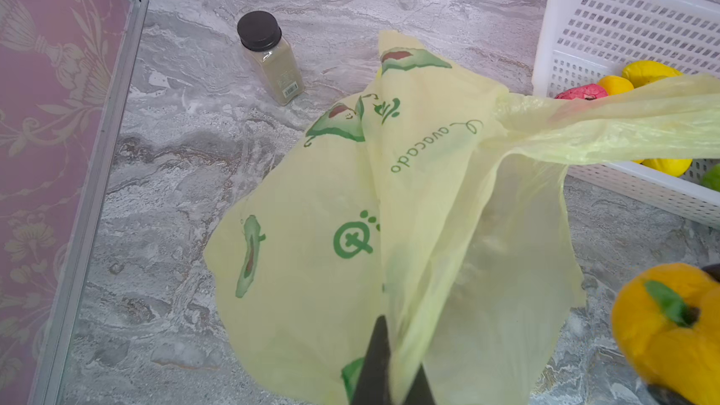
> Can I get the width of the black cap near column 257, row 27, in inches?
1.6 inches
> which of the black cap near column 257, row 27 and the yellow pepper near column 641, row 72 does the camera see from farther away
the yellow pepper
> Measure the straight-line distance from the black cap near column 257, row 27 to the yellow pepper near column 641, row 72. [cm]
50.3 centimeters
